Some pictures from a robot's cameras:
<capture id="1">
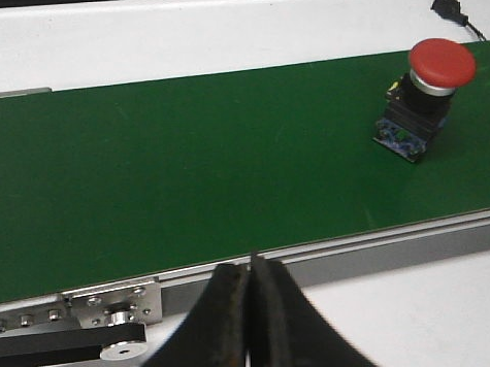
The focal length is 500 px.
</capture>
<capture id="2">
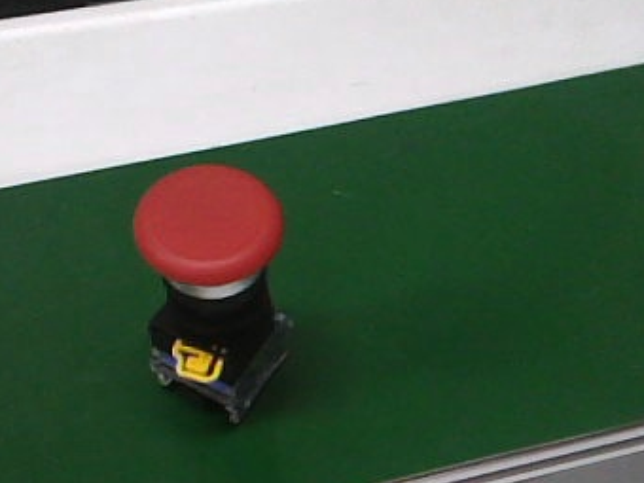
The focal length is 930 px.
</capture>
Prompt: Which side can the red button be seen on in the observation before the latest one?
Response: Right.

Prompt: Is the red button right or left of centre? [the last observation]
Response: Left.

